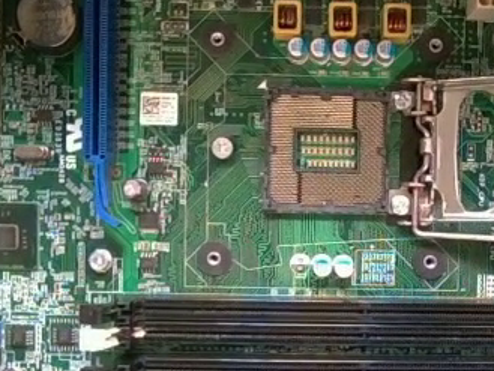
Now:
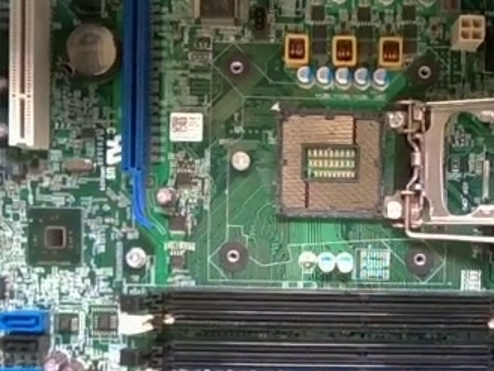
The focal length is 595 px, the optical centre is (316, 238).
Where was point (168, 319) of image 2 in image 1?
[138, 331]
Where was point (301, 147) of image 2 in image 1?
[292, 133]
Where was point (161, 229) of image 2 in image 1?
[130, 227]
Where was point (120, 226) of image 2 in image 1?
[82, 223]
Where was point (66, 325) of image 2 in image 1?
[20, 338]
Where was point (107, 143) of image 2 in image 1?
[66, 127]
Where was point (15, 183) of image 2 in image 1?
out of view
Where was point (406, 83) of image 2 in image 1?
[414, 58]
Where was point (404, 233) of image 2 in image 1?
[412, 232]
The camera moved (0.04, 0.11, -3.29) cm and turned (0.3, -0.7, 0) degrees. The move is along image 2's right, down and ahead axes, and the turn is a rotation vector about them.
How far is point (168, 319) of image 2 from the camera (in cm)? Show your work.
Match in image 1: (138, 331)
Lens distortion: small
Without the rotation = (138, 331) rotated by (-0.3, 0.7, 0) degrees = (146, 334)
Shift in x = 146 - 168 = -22 px
Pixels from centre = 146 - 316 = -170 px
Depth = (focal length · move right - pixels from centre · move ahead) / shift = (595 · 0.04 - (-170) · (-3.29)) / (-22) = (23.8 - 559.3) / (-22) = -535.5 / (-22) = 24.3 cm
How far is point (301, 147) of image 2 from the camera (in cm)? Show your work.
Match in image 1: (292, 133)
Lens distortion: small
Without the rotation = (292, 133) rotated by (-0.3, 0.7, 0) degrees = (299, 136)
Shift in y = 136 - 147 = -11 px
Pixels from centre = 136 - 238 = -102 px
Depth = (focal length · move down - pixels from centre · move ahead) / shift = (595 · 0.11 - (-102) · (-3.29)) / (-11) = (65.45 - 335.58) / (-11) = -270.13 / (-11) = 24.6 cm
